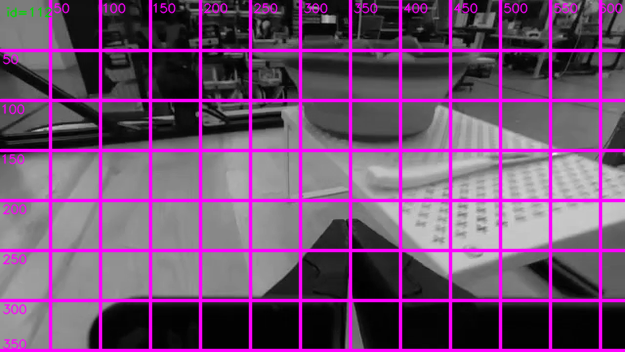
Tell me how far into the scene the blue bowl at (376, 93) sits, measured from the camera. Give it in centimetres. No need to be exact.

26 cm

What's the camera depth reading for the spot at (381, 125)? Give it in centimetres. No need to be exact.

29 cm

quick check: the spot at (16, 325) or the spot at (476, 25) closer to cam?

the spot at (16, 325)

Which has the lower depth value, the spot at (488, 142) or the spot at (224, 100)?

the spot at (488, 142)

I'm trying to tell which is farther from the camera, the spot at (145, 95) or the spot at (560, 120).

the spot at (560, 120)

